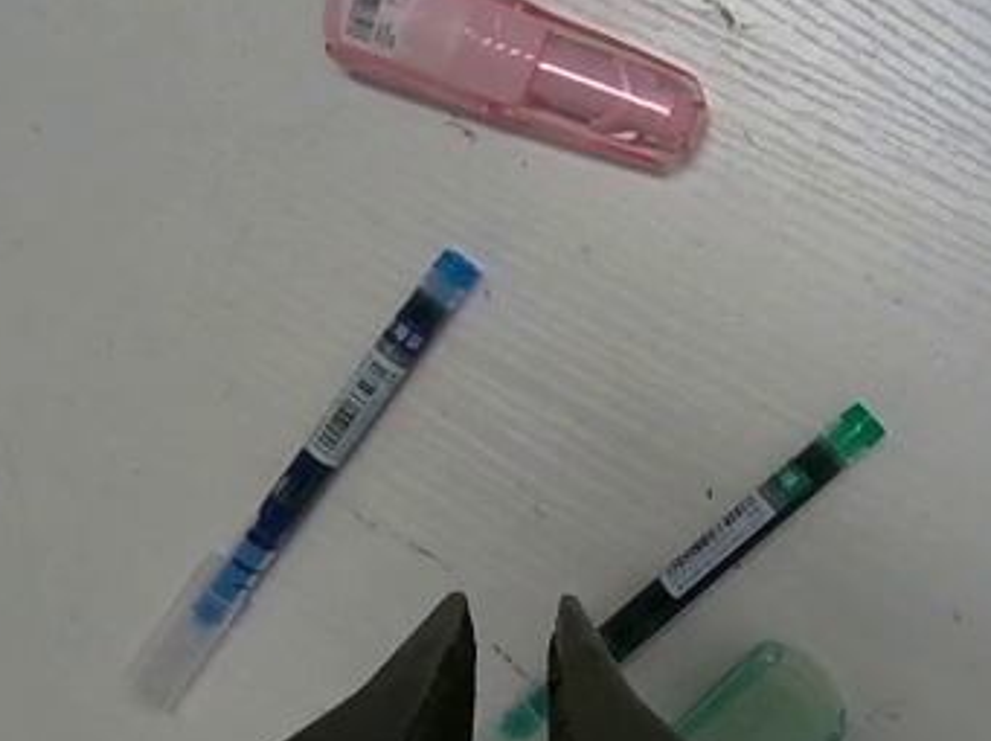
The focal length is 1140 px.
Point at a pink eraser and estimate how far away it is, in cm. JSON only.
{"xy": [515, 56], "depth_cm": 24.0}
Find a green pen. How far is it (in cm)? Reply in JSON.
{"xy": [719, 541], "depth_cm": 25.3}
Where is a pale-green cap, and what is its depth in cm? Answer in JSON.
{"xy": [762, 716], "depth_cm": 25.4}
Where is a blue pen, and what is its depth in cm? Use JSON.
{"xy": [303, 480], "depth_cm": 27.1}
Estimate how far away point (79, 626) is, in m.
0.301
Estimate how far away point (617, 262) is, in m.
0.255
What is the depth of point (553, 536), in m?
0.269
